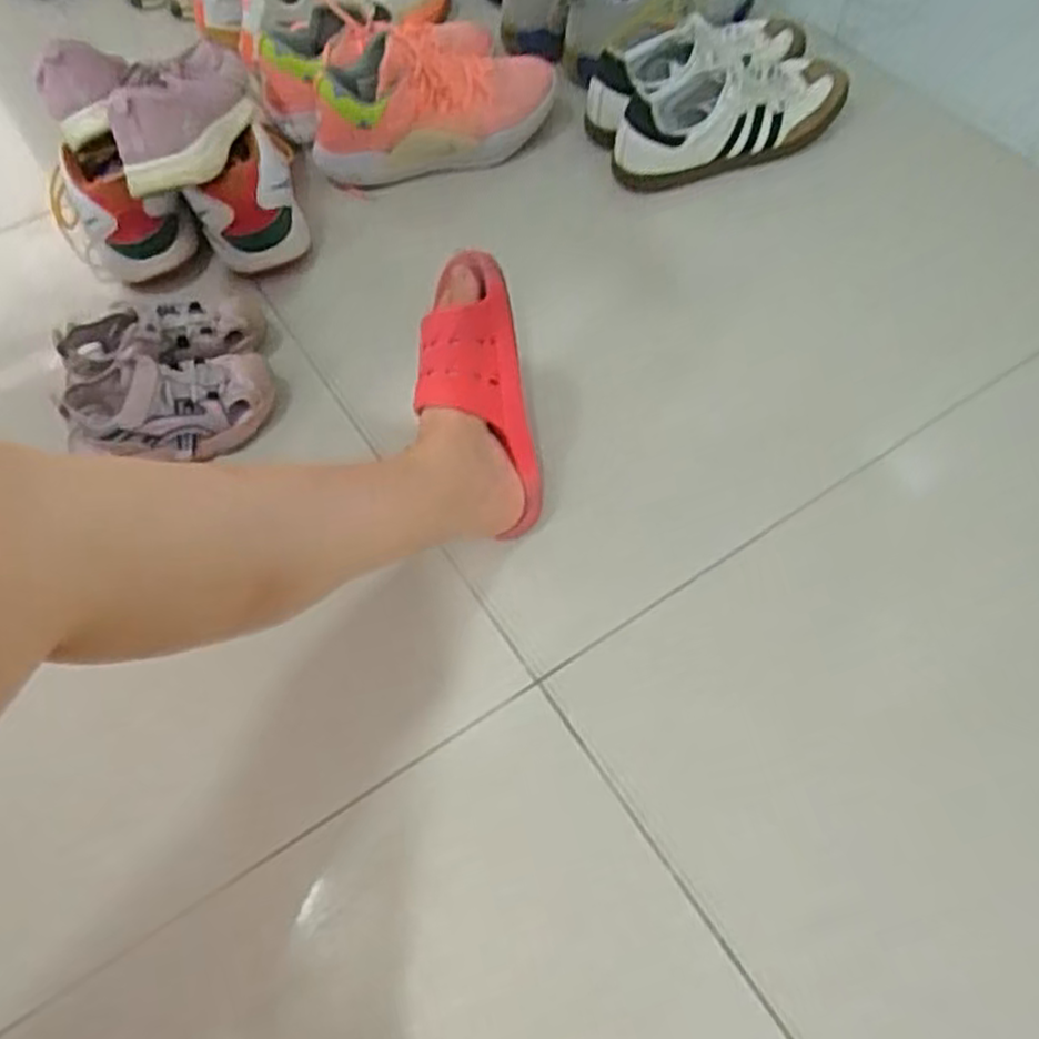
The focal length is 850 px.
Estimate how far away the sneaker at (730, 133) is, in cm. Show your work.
Opposite edges: (612, 149), (850, 84)
Actual size across the view ~ 28.4 cm
Size in pixels = sqrt((850 - 612)**2 + (149 - 84)**2) = 247 px
Depth = focal length * actual size / size in pixels = 850 * 28.4 / 247 = 97.7 cm
